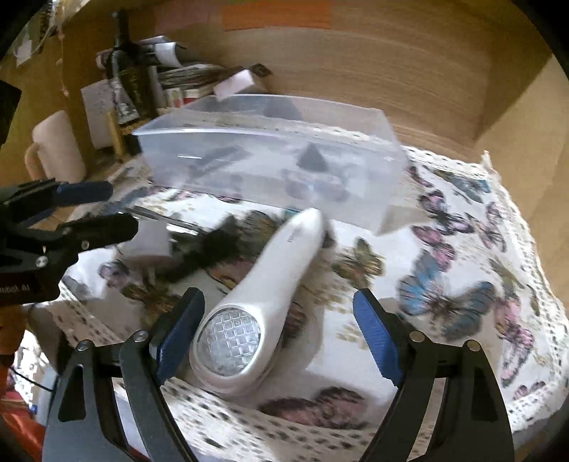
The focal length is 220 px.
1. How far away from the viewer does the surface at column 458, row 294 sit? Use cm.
13.3 centimetres
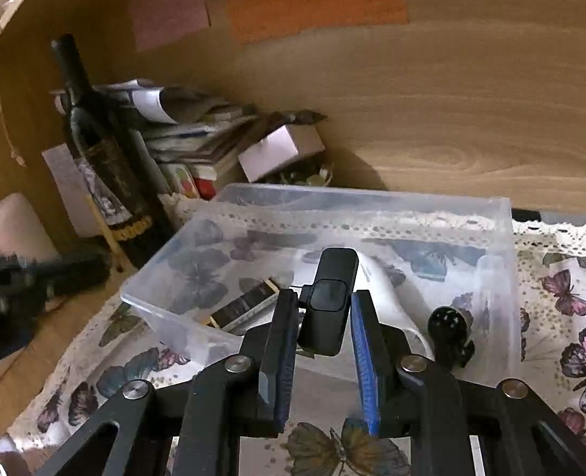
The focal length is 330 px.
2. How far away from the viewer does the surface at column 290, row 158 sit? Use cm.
33.3 centimetres
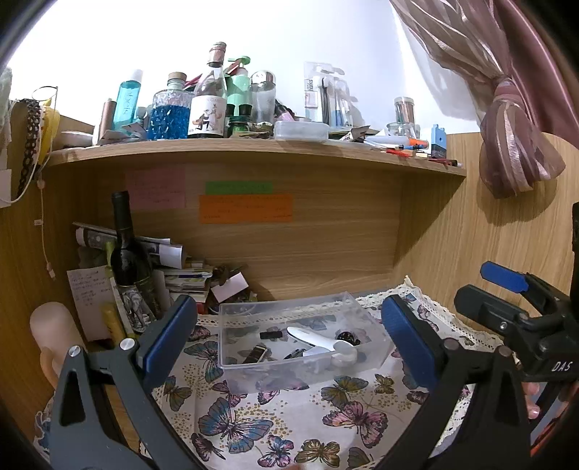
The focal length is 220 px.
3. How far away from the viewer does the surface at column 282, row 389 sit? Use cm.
27.4 centimetres
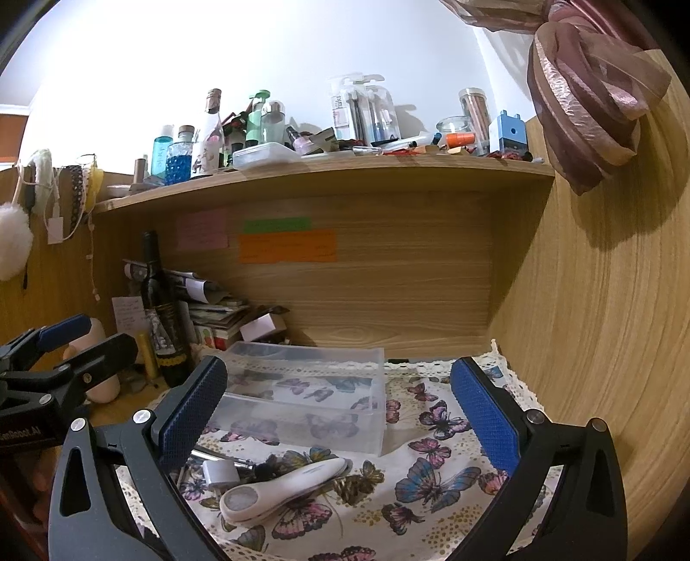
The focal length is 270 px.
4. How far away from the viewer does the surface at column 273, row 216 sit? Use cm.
51.6 centimetres
